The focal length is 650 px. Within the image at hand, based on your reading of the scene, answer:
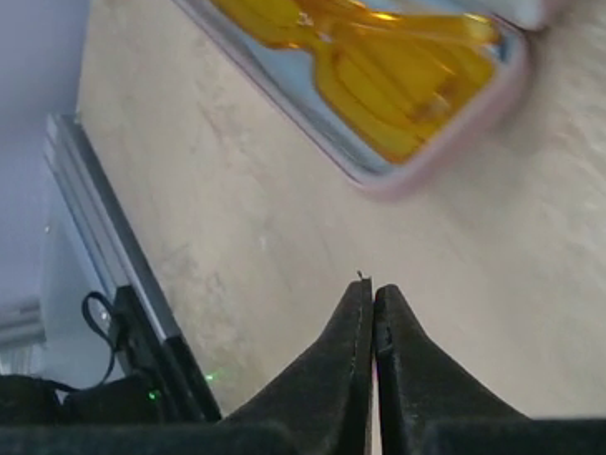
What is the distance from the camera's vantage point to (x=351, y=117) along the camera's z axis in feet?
0.716

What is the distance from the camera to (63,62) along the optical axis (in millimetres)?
589

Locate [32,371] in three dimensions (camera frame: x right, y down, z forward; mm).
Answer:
(-331, 177, 848)

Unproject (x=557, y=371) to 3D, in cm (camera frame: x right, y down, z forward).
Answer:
(8.5, 4.8, 21.0)

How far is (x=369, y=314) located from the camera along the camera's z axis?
0.121 m

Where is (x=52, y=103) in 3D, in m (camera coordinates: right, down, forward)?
(-0.225, -0.112, 0.618)

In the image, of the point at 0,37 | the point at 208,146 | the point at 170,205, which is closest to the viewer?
the point at 208,146

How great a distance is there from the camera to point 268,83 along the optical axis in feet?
0.792

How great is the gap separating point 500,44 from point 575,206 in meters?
0.056

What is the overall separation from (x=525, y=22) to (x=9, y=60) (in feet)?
1.611

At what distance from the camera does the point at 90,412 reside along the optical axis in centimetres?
46.9

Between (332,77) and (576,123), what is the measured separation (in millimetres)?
86

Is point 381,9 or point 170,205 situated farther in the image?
point 170,205

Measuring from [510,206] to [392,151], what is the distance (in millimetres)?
48

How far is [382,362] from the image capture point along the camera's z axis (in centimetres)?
9.7

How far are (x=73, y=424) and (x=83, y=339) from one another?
0.211 m

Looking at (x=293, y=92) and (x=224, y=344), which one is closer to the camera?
(x=293, y=92)

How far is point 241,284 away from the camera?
15.41 inches

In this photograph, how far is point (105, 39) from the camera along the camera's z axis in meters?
0.518

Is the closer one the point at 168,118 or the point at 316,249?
the point at 316,249

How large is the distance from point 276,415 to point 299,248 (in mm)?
255

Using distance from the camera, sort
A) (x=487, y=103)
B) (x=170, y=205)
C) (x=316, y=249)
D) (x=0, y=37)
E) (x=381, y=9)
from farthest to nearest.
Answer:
(x=0, y=37) > (x=170, y=205) > (x=316, y=249) > (x=381, y=9) > (x=487, y=103)

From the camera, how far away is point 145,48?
1.495 ft
